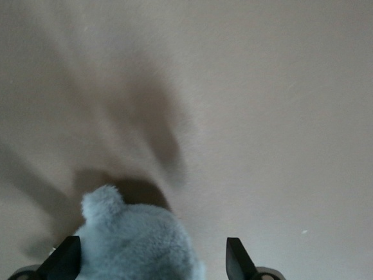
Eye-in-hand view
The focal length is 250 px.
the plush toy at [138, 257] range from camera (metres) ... 0.136
